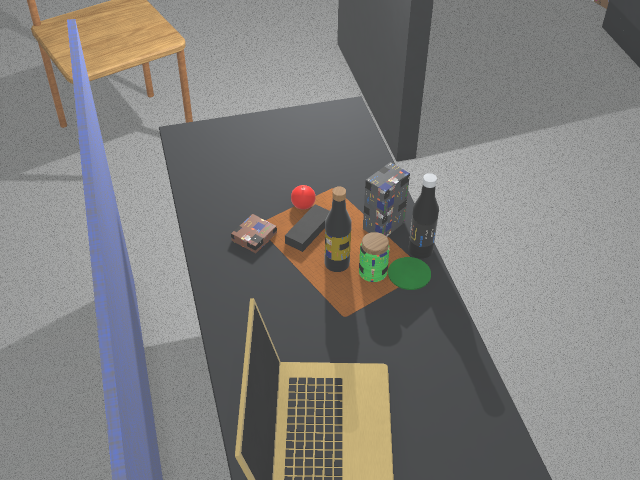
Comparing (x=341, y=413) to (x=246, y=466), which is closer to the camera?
(x=246, y=466)

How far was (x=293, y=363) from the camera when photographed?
180.1 centimetres

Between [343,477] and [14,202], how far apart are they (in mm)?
1951

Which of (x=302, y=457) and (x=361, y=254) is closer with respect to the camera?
(x=302, y=457)

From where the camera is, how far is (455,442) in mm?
1683

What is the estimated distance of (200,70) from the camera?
3667mm

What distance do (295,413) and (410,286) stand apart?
0.436 metres

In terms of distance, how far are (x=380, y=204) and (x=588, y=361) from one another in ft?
3.316

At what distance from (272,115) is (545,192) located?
121.1 centimetres

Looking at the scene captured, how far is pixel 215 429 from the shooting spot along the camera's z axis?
95.08 inches

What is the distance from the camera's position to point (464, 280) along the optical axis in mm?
2821

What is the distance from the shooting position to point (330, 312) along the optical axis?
1.915 metres

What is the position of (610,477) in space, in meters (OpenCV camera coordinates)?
(0.795, 0.650, 2.317)

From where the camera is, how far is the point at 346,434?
5.513 ft

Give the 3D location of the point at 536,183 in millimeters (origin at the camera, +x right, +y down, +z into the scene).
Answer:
(809, -211, 3164)

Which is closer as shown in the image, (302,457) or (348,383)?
(302,457)

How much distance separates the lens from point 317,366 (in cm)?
179.6
